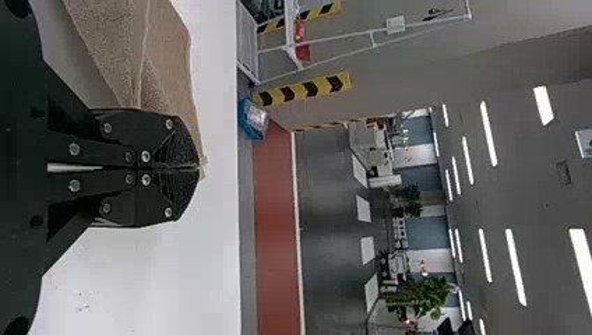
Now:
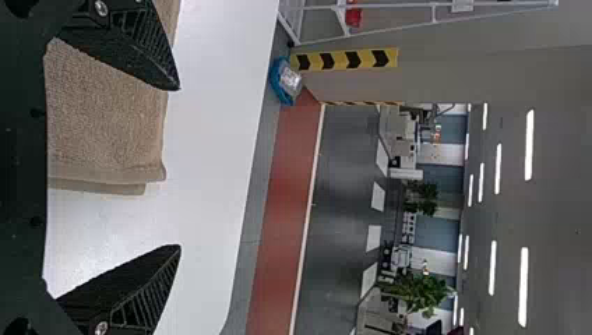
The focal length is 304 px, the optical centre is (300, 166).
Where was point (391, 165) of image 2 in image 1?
[369, 176]
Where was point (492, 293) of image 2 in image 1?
[490, 281]
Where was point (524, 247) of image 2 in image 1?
[507, 229]
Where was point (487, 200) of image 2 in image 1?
[465, 191]
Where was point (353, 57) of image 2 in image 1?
[311, 87]
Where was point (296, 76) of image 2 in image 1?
[261, 112]
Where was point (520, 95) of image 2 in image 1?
[464, 94]
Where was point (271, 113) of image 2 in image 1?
[245, 149]
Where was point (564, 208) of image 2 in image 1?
[531, 186]
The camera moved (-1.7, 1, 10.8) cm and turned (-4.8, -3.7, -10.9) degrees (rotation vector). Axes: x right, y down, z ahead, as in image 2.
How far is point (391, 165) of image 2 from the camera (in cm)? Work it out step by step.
Same point in image 1: (369, 176)
Lens distortion: small
Without the rotation = (369, 176) rotated by (4.8, 3.7, 10.9) degrees = (389, 166)
Disparity in x = 389 − 391 = -2 px, too small to triangulate
Estimated depth ≈ 888.3 cm
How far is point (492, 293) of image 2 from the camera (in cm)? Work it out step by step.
Same point in image 1: (490, 281)
Lens distortion: small
Without the rotation = (490, 281) rotated by (4.8, 3.7, 10.9) degrees = (488, 292)
Disparity in x = 488 − 492 = -4 px, too small to triangulate
Estimated depth ≈ 669.1 cm
